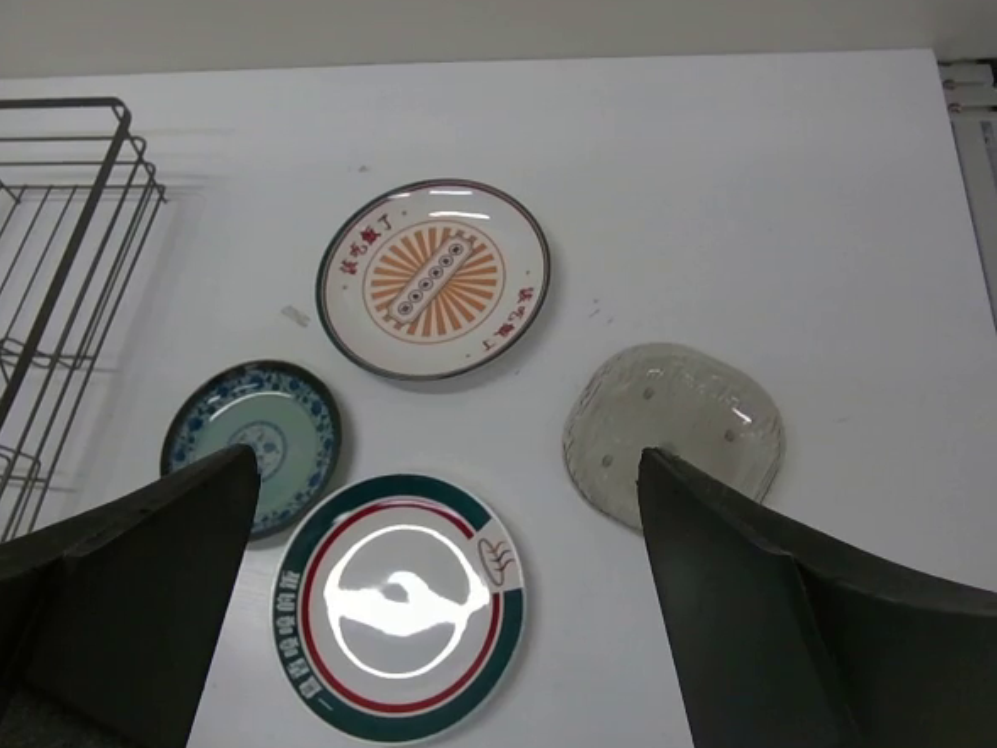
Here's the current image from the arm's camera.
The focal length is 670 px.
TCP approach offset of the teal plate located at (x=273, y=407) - 24.9 centimeters
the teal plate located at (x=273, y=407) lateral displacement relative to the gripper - left by 15.7 centimeters
